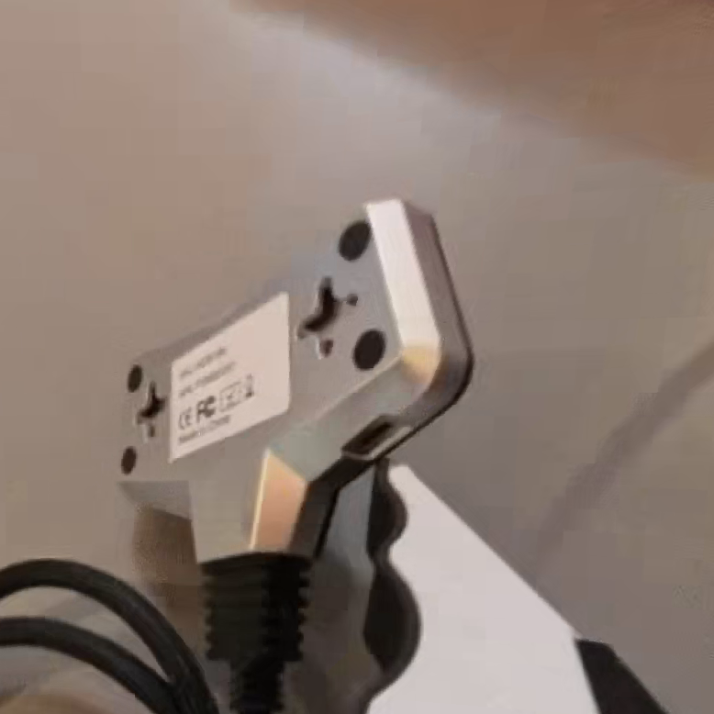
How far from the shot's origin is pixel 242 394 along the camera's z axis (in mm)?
159

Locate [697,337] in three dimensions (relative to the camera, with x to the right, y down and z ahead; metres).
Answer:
(0.075, 0.000, 0.204)

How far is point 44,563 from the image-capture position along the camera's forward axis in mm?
163

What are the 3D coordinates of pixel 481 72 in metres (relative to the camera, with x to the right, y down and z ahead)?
(0.028, -0.073, 0.245)

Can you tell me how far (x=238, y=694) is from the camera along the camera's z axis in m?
0.141

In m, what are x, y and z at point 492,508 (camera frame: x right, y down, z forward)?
(0.031, 0.039, 0.190)

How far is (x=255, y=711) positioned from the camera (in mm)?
141

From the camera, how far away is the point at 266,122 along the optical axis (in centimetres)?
24.8

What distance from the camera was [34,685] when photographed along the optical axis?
0.577 feet

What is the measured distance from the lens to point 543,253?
0.716ft

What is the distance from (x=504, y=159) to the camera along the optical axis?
0.232 m

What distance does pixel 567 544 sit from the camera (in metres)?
0.185
